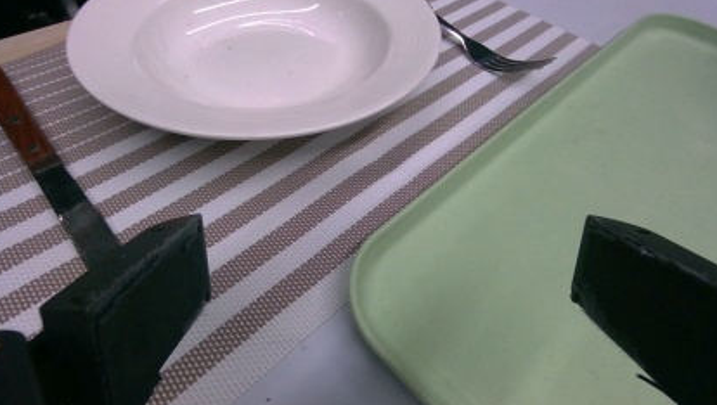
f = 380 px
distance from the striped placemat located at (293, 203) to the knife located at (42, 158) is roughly 12.9 cm
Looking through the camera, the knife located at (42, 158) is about 18.7 cm away.
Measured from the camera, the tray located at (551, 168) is 20.9 cm away.
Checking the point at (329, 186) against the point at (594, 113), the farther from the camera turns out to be the point at (594, 113).
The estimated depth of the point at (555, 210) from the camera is 19.1 cm.
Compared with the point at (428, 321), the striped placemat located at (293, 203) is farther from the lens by 3.3 cm.
